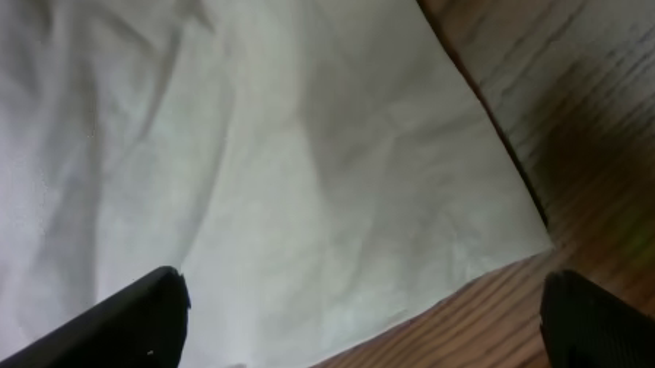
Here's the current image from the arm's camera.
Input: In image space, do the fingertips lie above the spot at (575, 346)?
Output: yes
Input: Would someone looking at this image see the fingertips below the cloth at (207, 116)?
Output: yes
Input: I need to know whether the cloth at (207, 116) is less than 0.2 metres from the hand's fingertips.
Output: yes
